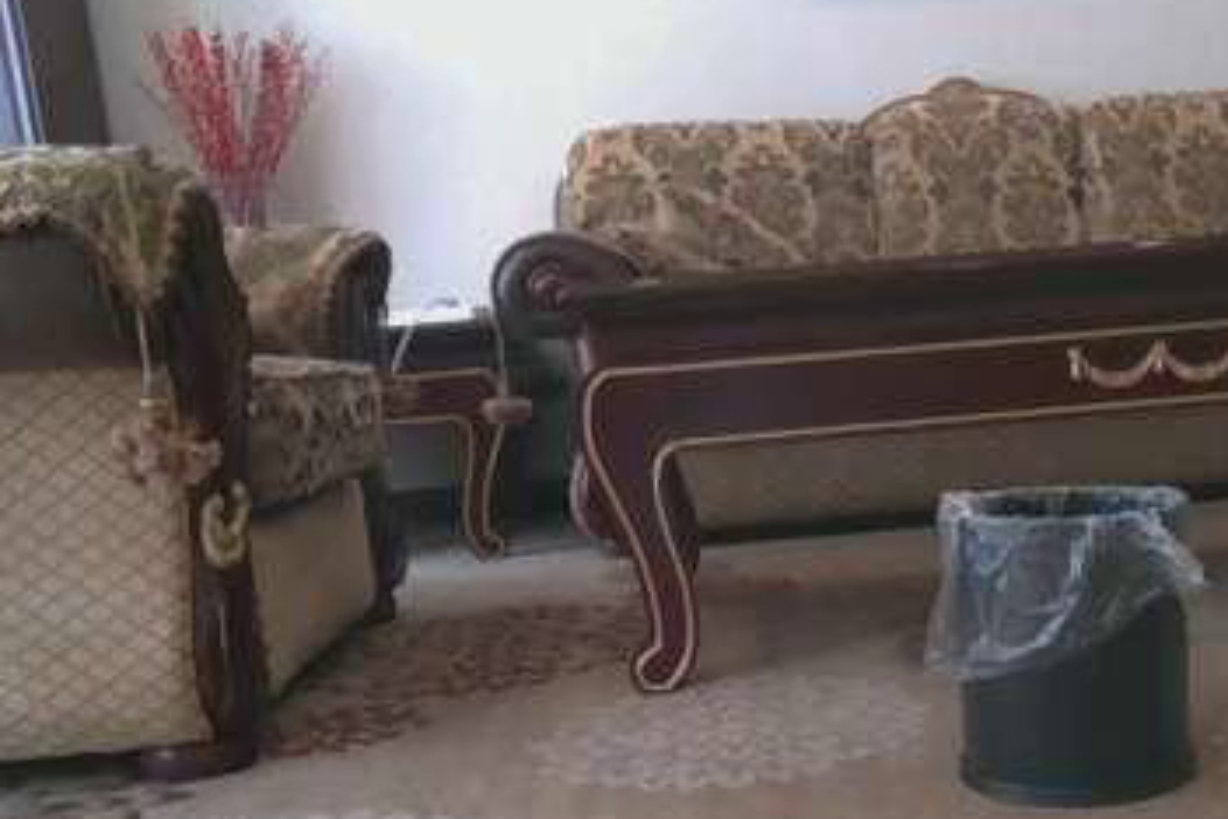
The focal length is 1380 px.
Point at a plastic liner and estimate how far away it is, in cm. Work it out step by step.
Pixel: (1047, 565)
Endpoints: (944, 589), (1202, 569)
Size in pixels = √((1202 - 944)² + (589 - 569)²) = 259 px
Real size ≈ 22.3 cm
Depth = focal length × real size / size in pixels = 1380 × 22.3 / 259 = 118.8 cm
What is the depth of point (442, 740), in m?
1.592
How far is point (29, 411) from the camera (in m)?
1.372
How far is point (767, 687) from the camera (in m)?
1.711
